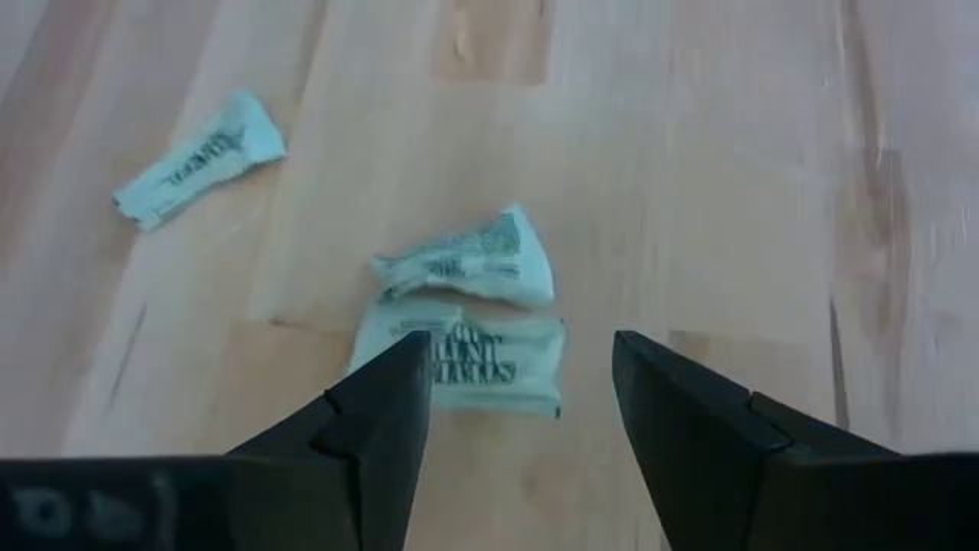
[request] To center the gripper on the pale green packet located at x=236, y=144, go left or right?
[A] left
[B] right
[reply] [A] left
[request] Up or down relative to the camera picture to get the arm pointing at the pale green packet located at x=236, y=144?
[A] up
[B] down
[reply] [A] up
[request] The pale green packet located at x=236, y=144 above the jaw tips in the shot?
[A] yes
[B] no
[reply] [A] yes
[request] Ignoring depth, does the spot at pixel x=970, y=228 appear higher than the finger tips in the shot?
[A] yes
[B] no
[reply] [A] yes
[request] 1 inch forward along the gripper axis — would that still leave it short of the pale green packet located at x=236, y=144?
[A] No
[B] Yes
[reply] [B] Yes
